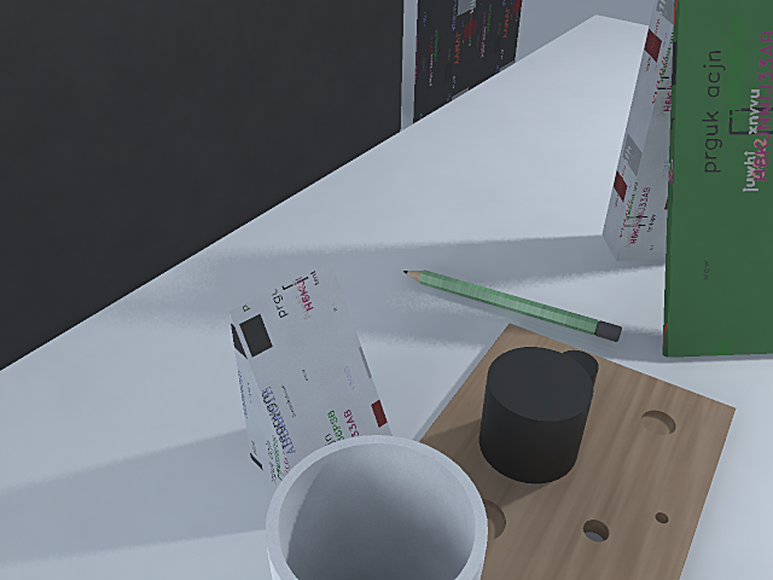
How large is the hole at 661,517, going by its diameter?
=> 6mm.
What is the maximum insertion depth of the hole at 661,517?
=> 4mm.
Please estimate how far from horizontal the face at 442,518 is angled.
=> 87 degrees.
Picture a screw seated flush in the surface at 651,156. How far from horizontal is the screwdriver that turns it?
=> 0 degrees.
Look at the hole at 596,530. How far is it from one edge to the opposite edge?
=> 12mm.
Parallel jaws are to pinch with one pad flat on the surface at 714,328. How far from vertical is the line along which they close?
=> 61 degrees.
